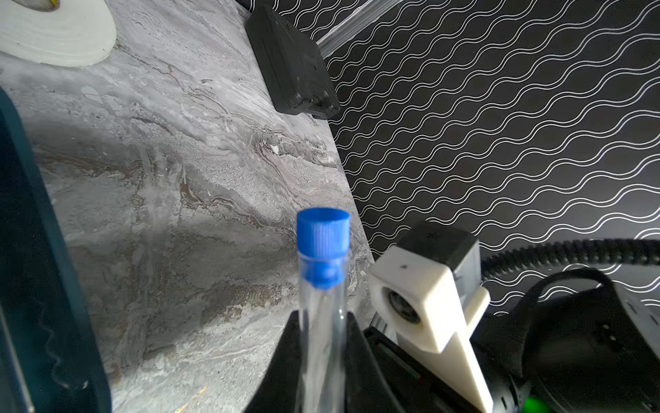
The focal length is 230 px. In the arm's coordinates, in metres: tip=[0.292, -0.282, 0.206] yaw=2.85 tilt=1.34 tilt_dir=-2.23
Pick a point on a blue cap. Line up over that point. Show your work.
Blue cap: at (315, 235)
Where the gripper would land: (118, 356)
Offset right in the picture ≈ -0.040 m, ignoring height (the point only appears right of the landing spot because of the viewpoint)
Offset up in the picture ≈ 0.014 m
Picture right, in the arm's axes = (cos(yaw), sin(yaw)) = (cos(2.85), sin(2.85)) = (-0.958, 0.287)
Picture up, in the arm's axes = (-sin(yaw), cos(yaw)) = (-0.287, -0.958)
Move = offset right × picture right + offset up × picture up = -0.040 × (-0.958, 0.287) + 0.014 × (-0.287, -0.958) = (0.034, -0.025) m
New position = tip + move = (0.292, -0.282) + (0.034, -0.025) = (0.326, -0.307) m
Distance to move = √(0.034² + (-0.025)²) = 0.042 m
Already lined up (within 0.02 m)? 0.042 ≥ 0.02, so no
